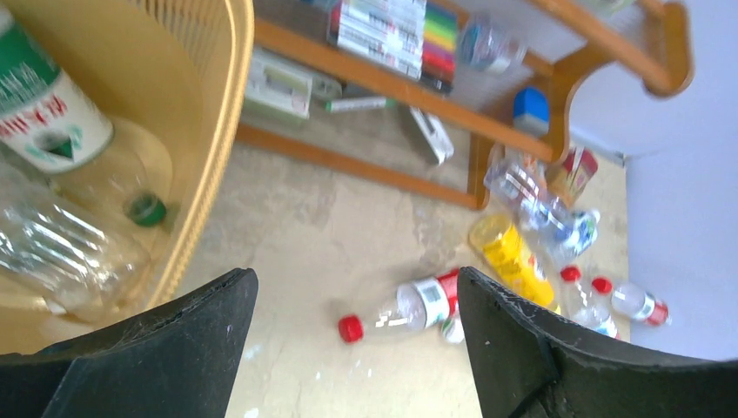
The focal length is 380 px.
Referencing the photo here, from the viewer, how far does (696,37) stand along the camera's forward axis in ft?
1.681

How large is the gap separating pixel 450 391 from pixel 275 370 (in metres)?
0.265

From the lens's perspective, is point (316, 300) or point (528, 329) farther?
point (316, 300)

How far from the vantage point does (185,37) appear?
0.234 meters

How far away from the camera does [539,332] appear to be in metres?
0.081

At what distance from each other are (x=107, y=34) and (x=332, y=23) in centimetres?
17.6

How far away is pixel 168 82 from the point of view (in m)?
0.298

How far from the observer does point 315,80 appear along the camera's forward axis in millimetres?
458

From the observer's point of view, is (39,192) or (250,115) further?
(250,115)

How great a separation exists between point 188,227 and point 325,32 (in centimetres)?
26.1

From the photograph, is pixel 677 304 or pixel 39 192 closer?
pixel 39 192

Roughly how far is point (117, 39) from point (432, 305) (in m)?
0.409

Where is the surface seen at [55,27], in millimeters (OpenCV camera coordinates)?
(-222, -129, 259)

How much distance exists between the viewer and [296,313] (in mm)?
455

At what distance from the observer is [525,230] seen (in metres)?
0.619

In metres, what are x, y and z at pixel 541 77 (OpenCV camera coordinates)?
(0.230, -0.185, 0.511)

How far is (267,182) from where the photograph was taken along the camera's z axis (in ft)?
1.506

